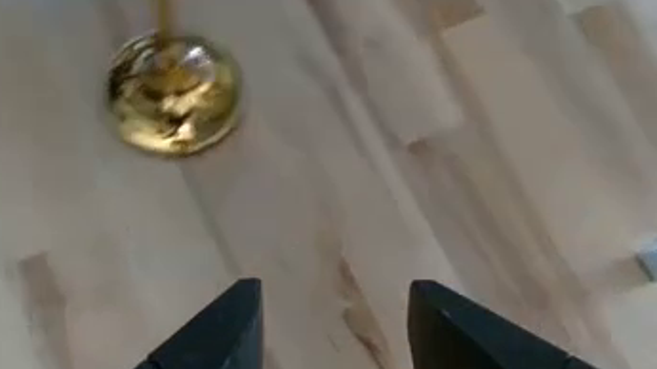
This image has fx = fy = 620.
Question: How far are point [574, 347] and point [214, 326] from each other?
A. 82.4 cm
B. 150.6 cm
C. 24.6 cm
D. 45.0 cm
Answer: C.

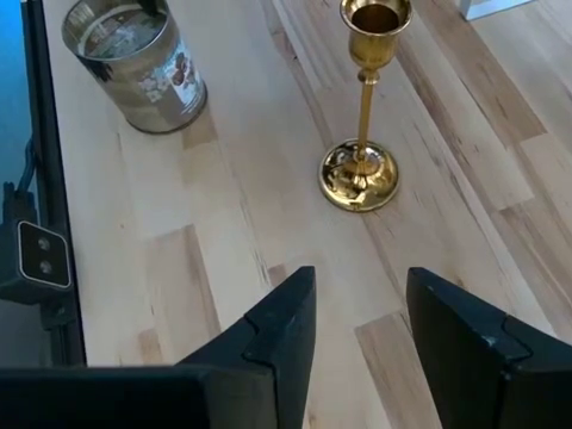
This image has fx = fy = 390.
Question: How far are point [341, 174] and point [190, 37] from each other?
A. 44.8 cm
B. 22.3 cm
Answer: B.

